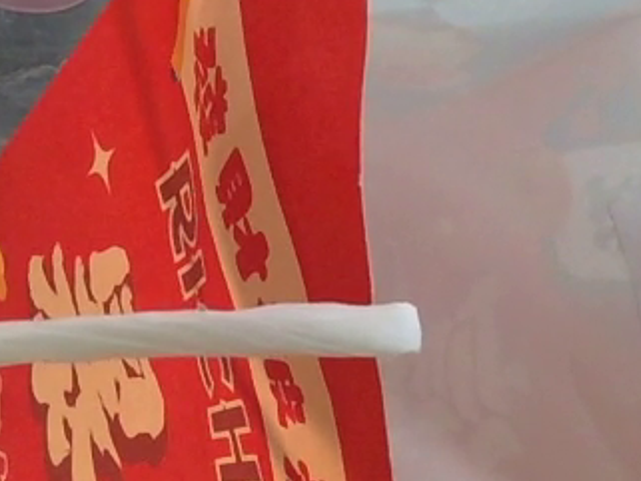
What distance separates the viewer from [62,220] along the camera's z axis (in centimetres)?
16.8

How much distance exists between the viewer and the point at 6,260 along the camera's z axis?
0.655ft

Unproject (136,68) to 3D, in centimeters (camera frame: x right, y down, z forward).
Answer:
(-3.2, -2.9, 13.7)

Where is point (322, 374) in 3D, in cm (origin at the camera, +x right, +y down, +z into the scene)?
(0.0, 1.6, 9.1)

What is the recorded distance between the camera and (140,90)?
136 millimetres

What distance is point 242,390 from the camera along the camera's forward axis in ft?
0.353

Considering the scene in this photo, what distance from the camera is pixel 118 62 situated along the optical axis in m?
0.144

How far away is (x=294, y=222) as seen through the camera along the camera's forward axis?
9.8cm

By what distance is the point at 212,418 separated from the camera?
115 millimetres

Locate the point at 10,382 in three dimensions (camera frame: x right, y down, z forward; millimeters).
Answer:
(-81, 37, 198)

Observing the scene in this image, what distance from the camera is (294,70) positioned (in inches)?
3.85

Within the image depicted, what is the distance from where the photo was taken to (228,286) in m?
0.112
